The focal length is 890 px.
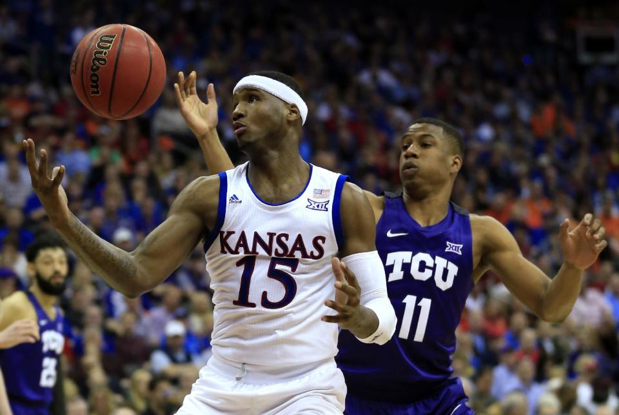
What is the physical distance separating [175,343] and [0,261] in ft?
6.53

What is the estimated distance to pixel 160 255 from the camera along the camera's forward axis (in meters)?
3.99

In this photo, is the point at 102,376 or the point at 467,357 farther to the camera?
the point at 467,357

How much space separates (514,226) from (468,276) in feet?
32.1

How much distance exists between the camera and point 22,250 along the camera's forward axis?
9773 millimetres

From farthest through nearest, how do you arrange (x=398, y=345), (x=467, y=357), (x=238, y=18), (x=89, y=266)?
1. (x=238, y=18)
2. (x=467, y=357)
3. (x=398, y=345)
4. (x=89, y=266)

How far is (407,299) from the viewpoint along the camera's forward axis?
5.06 meters

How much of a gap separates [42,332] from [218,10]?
41.6 ft

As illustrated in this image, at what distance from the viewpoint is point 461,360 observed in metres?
10.5

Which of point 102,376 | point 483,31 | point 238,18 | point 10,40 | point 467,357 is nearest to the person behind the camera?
point 102,376

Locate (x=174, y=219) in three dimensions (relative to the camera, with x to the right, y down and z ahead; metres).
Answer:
(-0.61, 0.06, 4.04)

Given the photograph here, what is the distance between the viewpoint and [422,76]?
63.2ft

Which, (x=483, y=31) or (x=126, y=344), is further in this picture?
(x=483, y=31)

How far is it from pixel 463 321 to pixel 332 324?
317 inches

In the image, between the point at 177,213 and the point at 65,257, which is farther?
the point at 65,257

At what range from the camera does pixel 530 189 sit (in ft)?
53.3

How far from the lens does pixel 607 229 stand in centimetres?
1593

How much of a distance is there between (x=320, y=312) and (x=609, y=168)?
15.5 meters

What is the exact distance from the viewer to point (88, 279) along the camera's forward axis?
381 inches

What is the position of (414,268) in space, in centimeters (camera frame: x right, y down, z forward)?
(60, 35, 511)

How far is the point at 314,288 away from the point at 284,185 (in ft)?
1.69

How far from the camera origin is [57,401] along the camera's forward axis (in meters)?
6.57

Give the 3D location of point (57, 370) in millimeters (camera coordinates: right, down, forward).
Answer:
(-1853, 1193, 6547)
